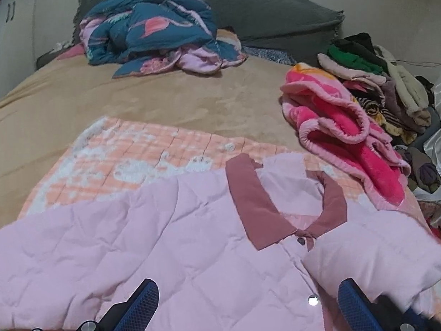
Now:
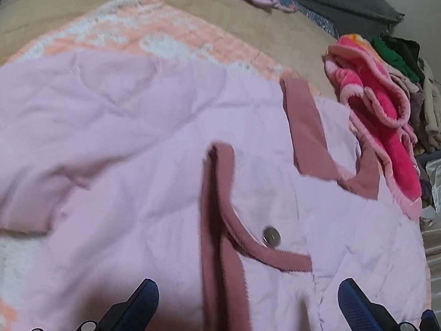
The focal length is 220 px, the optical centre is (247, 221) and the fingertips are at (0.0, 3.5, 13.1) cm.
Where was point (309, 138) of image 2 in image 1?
[257, 211]
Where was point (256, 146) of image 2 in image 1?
[212, 239]
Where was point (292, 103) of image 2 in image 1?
[235, 187]
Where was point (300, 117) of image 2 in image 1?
[244, 197]
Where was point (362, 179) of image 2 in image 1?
[324, 219]
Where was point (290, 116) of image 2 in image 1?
[236, 199]
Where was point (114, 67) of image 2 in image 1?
[100, 215]
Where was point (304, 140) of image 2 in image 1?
[252, 216]
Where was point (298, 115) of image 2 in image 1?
[242, 195]
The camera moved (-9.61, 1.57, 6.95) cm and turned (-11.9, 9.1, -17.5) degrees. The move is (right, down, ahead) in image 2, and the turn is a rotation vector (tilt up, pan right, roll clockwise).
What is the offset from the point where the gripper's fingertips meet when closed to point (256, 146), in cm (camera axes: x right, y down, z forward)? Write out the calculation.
Match in image 1: (212, 239)
Lens distortion: small
Corrected for the turn = (212, 239) rotated by (11.9, -9.1, 17.5) degrees = (178, 176)
Shift in x = 178 - 256 = -78 px
Pixels from centre = 178 - 247 = -69 px
Depth = (focal length × move right - pixels from centre × move ahead) / shift = (220 × (-9.61) - (-69) × 6.95) / (-78) = (-2114.2 - (-479.55)) / (-78) = -1634.65 / (-78) = 21.0 cm
Right of the camera ≈ 0.9 cm
Down from the camera ≈ -7.5 cm
From the fingertips = (right, down, depth) - fingertips = (0.9, -7.5, 21.0) - (0.0, 3.5, 13.1) = (0.9, -11.0, 7.9) cm
Would the fingertips close on that exact spot? no
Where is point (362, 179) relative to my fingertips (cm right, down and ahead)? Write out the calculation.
Match in image 1: (324, 219)
Lens distortion: too large to triangulate
Depth by eye ≈ 30.3 cm
Right of the camera ≈ 17.8 cm
Down from the camera ≈ -6.5 cm
From the fingertips = (right, down, depth) - fingertips = (17.8, -6.5, 30.3) - (0.0, 3.5, 13.1) = (17.8, -10.0, 17.2) cm
Would the fingertips close on that exact spot? no
